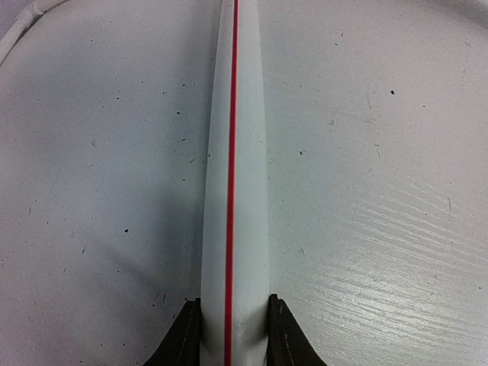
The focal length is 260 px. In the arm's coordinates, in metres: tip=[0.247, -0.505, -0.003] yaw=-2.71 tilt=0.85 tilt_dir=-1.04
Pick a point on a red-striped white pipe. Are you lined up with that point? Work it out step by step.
Red-striped white pipe: at (236, 253)
Where the gripper would land, going straight down: (238, 309)
Error right in the picture ≈ 0.001 m
Error up in the picture ≈ 0.022 m
Picture right, in the arm's axes = (cos(yaw), sin(yaw)) = (cos(-2.71), sin(-2.71)) = (-0.908, -0.418)
Picture up, in the arm's axes = (-sin(yaw), cos(yaw)) = (0.418, -0.908)
Move = error right * picture right + error up * picture up = 0.001 * (-0.908, -0.418) + 0.022 * (0.418, -0.908) = (0.008, -0.020) m
Goal = tip + move = (0.247, -0.505) + (0.008, -0.020) = (0.255, -0.525) m
Distance to move = sqrt(0.008^2 + (-0.020)^2) = 0.022 m
Lined up (within 0.02 m)? 0.022 >= 0.02, so no
